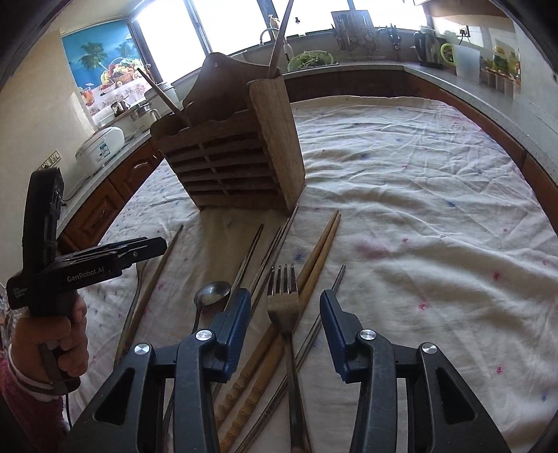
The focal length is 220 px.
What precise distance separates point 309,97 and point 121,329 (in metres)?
1.25

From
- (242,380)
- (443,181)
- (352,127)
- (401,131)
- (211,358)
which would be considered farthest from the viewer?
(352,127)

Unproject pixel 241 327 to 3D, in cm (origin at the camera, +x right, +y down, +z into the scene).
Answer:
(-2.0, 4.1, 9.2)

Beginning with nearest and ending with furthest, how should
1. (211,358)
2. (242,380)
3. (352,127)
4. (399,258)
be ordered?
(211,358) < (242,380) < (399,258) < (352,127)

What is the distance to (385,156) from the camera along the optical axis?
25.1cm

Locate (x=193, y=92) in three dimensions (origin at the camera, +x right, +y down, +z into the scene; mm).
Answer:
(-111, -181, 201)

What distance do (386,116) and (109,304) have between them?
567mm

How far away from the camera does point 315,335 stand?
0.454 ft

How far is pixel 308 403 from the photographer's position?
0.11 metres

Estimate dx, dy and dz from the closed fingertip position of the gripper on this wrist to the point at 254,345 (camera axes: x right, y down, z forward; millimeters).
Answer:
(-23, 42, 15)

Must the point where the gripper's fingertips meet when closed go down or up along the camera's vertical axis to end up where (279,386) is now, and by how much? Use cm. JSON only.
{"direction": "down", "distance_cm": 6.2}

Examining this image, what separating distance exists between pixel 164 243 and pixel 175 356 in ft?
0.52

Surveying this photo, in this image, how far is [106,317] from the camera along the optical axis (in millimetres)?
196

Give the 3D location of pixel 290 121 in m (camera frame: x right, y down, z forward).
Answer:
(0.007, -0.119, 0.194)

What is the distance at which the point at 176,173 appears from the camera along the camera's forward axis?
0.24m

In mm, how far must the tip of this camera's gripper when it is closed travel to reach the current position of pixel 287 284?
32

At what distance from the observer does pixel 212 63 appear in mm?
168

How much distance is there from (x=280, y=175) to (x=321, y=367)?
16.3 cm

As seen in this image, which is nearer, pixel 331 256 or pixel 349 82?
pixel 331 256

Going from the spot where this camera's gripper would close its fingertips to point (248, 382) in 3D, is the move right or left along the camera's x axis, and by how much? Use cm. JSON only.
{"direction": "left", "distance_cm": 2.5}

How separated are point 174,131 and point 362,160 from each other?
24.2cm

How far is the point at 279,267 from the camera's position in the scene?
0.18m

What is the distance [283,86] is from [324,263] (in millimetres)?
173

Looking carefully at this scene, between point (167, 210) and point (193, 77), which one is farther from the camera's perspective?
point (193, 77)

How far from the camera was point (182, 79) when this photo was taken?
1.46 m

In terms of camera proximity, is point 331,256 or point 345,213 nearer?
point 331,256

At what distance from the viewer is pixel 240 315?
96 millimetres
